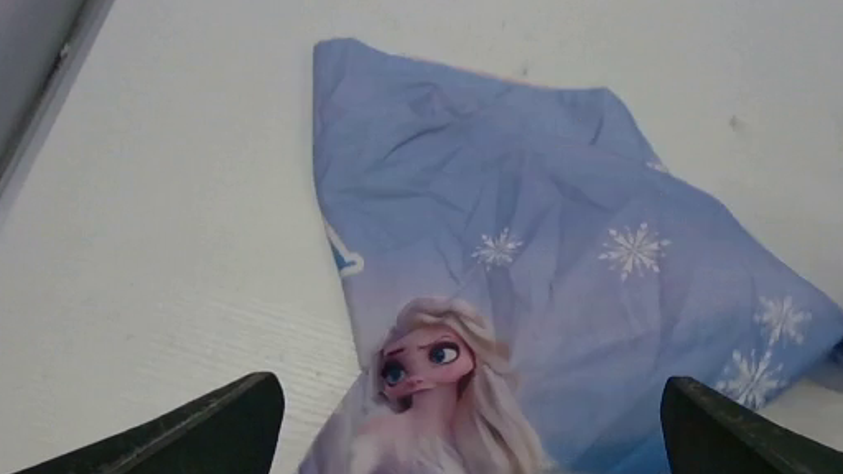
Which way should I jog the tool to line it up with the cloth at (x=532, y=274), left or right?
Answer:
right
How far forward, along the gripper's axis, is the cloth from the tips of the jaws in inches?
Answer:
8.9 inches
